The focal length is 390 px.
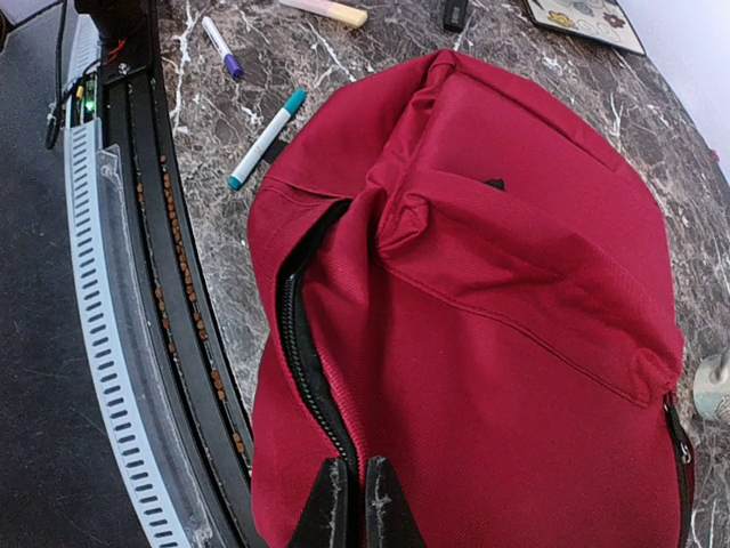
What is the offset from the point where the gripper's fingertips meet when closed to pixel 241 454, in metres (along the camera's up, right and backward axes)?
(-0.092, -0.091, -0.188)

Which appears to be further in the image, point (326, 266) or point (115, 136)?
point (115, 136)

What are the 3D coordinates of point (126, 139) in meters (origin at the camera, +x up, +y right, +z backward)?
(0.141, -0.238, -0.344)

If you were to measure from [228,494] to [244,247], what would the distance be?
0.677 ft

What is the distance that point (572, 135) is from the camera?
288 millimetres

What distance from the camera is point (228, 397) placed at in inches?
11.36

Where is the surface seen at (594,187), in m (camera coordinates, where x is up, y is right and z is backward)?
(0.065, 0.180, -0.249)

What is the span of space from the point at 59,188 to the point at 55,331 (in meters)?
0.15

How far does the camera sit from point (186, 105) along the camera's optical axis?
358 millimetres

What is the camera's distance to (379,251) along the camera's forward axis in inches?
8.06

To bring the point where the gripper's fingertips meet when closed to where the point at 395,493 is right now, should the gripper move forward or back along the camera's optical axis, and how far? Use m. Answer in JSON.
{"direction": "back", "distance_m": 0.020}

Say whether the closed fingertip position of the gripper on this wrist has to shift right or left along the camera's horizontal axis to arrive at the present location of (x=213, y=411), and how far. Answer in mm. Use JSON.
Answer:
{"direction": "left", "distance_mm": 112}

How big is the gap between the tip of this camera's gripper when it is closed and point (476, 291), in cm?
13.7

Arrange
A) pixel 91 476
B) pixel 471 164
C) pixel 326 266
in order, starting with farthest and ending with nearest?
pixel 91 476 > pixel 471 164 > pixel 326 266

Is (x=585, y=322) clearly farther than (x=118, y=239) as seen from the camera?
No

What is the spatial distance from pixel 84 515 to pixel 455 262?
0.37m

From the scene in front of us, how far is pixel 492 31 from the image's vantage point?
1.360 feet

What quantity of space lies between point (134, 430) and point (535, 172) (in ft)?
1.20

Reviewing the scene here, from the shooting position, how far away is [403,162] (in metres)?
0.23

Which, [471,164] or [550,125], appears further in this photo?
[550,125]

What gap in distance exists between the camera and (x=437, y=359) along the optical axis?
19.0cm

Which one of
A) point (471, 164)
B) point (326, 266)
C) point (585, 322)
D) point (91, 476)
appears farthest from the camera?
point (91, 476)

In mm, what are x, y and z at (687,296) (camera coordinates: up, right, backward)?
(-24, 382, -335)

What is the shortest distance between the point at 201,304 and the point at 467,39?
1.381ft

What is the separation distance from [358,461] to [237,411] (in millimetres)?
227

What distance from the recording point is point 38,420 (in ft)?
0.86

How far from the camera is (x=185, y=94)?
0.36 m
